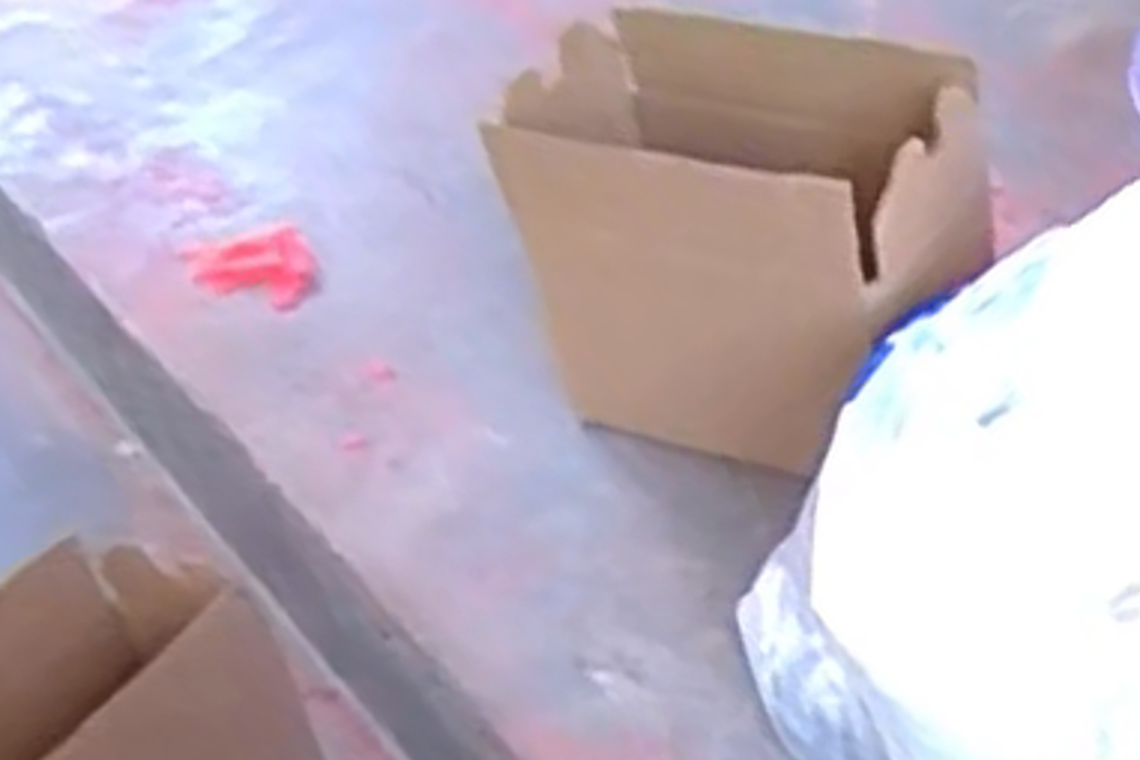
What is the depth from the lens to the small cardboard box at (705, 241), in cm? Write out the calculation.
Opposite edges: (494, 183), (990, 183)
True size across the line of sight ≈ 23.1 cm
Size in the image = 990 − 494 = 496 px
Focal length ≈ 1930 px
Distance from the camera = focal length × true size / size in the image = 1930 × 23.1 / 496 = 89.9 cm
